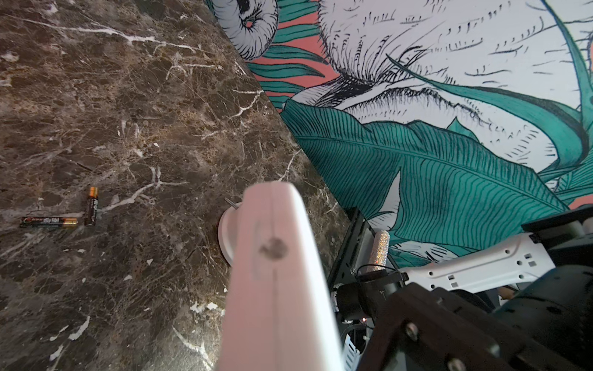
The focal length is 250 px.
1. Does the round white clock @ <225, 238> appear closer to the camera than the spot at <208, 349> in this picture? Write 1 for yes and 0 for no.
0
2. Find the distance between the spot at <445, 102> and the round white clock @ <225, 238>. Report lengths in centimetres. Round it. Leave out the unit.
54
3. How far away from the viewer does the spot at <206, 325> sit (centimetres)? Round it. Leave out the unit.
31
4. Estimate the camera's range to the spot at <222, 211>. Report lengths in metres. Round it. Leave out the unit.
0.40
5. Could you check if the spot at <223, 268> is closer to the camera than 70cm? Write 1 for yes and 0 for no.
1
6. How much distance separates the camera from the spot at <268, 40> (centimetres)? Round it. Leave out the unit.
67
